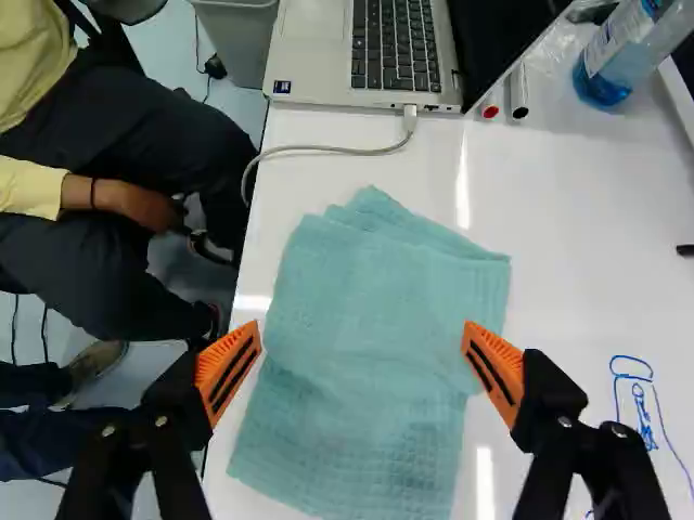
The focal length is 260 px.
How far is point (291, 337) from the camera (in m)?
0.193
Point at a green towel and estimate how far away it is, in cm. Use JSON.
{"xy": [350, 433], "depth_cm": 17.7}
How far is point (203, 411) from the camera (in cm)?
11.6
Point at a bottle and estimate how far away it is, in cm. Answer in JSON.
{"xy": [615, 76], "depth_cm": 28.6}
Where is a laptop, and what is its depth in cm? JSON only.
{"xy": [432, 54], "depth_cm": 30.9}
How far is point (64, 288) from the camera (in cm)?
40.9
